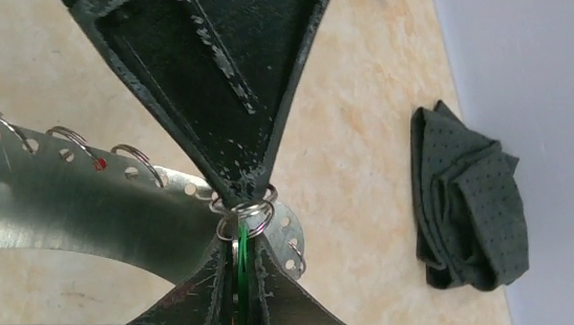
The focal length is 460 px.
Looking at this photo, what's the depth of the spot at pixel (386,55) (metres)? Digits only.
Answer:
0.617
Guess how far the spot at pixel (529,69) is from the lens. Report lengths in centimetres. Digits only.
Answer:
66.8
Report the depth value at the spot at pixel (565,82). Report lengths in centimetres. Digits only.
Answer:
64.2
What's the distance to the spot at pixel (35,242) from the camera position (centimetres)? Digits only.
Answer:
12.8
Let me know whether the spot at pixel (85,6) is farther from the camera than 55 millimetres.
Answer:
Yes
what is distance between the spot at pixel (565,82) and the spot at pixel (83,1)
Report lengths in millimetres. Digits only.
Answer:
691
